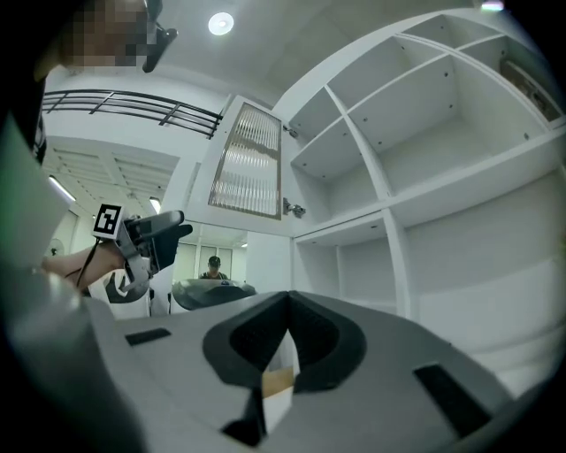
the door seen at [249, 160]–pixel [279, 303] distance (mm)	439
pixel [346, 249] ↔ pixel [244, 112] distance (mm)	730
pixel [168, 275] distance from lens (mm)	1039
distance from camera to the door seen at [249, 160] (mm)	414
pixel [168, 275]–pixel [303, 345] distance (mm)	1582
